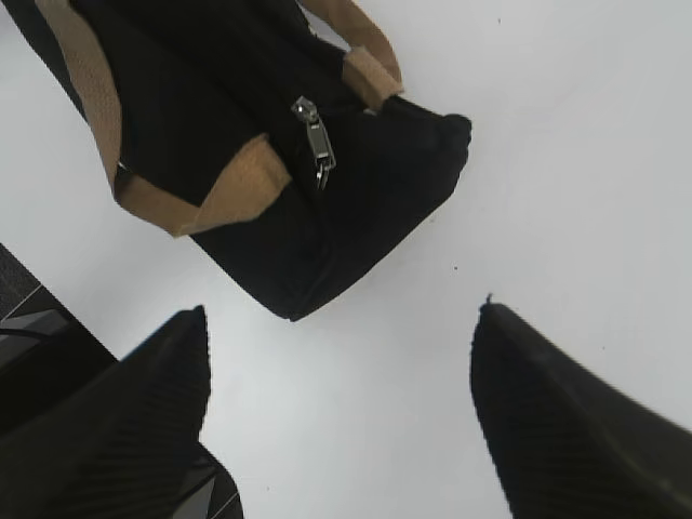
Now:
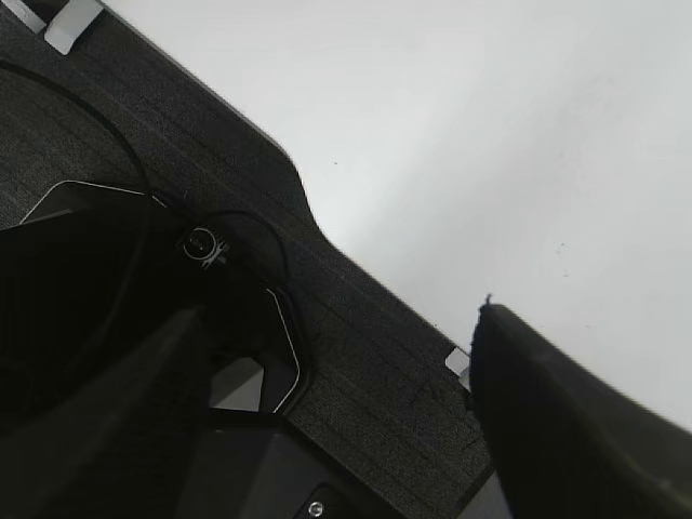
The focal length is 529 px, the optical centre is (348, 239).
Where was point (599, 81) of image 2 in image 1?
[463, 456]
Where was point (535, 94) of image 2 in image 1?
[417, 460]
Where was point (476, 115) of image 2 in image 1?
[374, 470]
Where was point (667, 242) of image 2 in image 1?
out of view
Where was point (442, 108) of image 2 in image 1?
[351, 462]
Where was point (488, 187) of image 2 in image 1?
out of view
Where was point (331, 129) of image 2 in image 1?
[268, 468]
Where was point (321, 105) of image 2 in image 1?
[263, 449]
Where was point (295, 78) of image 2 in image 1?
[246, 426]
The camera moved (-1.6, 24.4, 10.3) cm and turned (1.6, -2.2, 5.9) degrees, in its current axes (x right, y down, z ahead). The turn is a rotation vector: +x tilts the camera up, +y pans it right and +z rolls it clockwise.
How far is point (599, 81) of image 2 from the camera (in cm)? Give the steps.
Match in image 1: (463, 456)
Lens distortion: small
Corrected for the turn = (463, 456) rotated by (-1.6, 2.2, -5.9) degrees = (509, 461)
Parallax in y = 461 - 81 = 380 px
Pixels from centre = 461 - 239 = 222 px
Depth = (focal length * move down - pixels from centre * move ahead) / parallax = (529 * 24.4 - 222 * 10.3) / 380 = (12907.6 - 2286.6) / 380 = 10621 / 380 = 27.9 cm
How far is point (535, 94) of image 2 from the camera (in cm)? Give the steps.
Match in image 1: (417, 460)
Lens distortion: small
Corrected for the turn = (417, 460) rotated by (-1.6, 2.2, -5.9) degrees = (462, 470)
Parallax in y = 470 - 94 = 376 px
Pixels from centre = 470 - 239 = 231 px
Depth = (focal length * move down - pixels from centre * move ahead) / parallax = (529 * 24.4 - 231 * 10.3) / 376 = (12907.6 - 2379.3) / 376 = 10528.3 / 376 = 28.0 cm
